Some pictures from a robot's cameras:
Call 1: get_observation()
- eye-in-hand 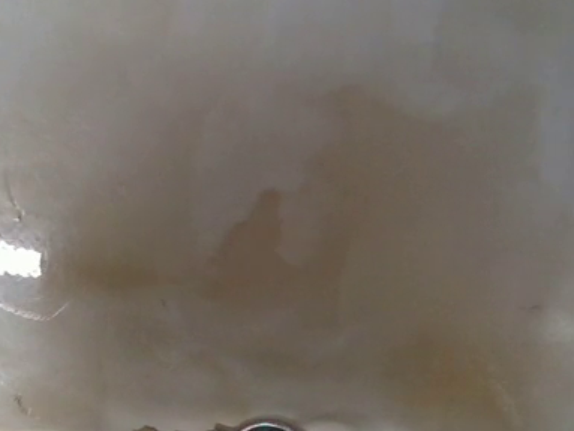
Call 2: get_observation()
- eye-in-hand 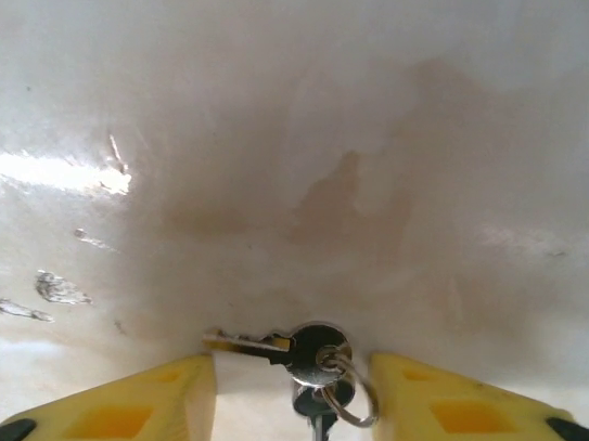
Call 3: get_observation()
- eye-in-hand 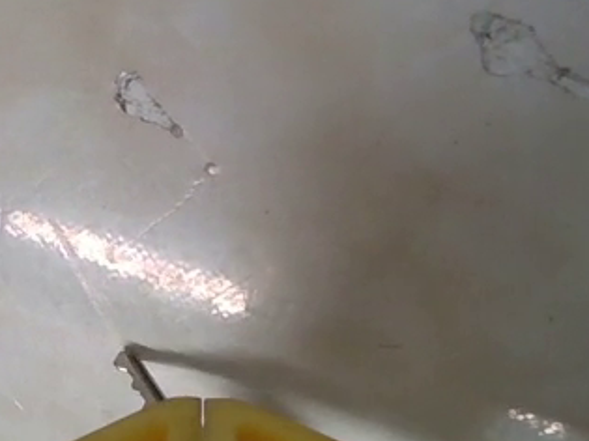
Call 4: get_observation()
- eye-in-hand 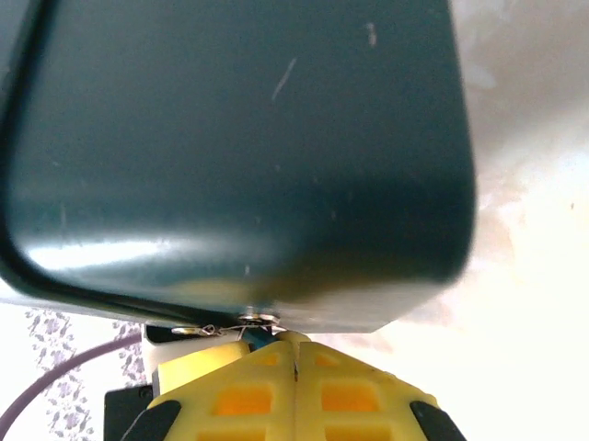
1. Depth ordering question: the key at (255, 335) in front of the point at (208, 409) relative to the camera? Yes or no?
No.
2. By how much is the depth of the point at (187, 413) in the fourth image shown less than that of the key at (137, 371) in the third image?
2.4 inches.
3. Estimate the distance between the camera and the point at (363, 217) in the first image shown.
3.4 inches.
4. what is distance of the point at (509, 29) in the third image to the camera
3.7 inches.
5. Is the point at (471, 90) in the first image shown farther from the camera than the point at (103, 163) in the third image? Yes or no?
No.
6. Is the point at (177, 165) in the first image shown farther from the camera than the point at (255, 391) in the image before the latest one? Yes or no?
No.
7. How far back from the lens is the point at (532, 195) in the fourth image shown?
5.4 inches.
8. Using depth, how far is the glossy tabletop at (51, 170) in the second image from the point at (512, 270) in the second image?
3.3 inches.
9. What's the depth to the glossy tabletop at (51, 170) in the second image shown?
2.7 inches.
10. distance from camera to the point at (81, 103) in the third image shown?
4.3 inches.
